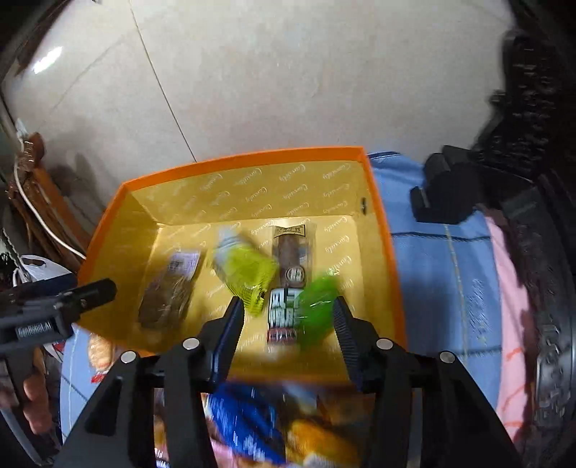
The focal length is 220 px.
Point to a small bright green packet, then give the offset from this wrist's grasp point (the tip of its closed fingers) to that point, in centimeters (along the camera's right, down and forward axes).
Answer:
(316,309), offset (2.7, 2.8, 8.7)

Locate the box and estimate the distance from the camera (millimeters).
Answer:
(382, 230), 165 millimeters

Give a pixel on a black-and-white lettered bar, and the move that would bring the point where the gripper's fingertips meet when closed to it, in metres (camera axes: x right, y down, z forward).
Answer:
(282, 316), offset (-0.008, 0.039, 0.097)

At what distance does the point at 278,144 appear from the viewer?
0.323 m

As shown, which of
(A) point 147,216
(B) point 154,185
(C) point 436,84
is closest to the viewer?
(C) point 436,84

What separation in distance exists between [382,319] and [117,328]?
32.6cm

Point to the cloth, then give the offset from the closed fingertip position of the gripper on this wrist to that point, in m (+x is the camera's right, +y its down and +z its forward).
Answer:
(442,274), offset (0.197, 0.001, 0.105)

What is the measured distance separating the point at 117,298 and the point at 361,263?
0.332 metres

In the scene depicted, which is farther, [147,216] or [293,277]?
[147,216]

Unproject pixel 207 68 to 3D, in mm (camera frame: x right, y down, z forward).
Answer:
(-111, -239, 215)

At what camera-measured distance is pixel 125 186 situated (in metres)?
0.256

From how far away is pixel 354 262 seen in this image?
0.266 m

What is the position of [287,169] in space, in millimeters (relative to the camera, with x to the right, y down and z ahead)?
(-2, -86, 245)

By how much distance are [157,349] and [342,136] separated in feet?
1.301

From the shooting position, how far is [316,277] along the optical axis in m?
0.261

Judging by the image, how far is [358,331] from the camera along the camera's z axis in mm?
85

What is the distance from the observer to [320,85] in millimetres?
229

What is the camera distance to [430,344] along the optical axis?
0.637 feet

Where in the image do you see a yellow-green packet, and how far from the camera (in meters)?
[248,277], 0.247 meters

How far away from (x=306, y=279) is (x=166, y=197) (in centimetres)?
23.0

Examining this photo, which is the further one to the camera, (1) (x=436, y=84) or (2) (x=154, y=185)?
(2) (x=154, y=185)

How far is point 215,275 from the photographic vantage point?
28.3 centimetres
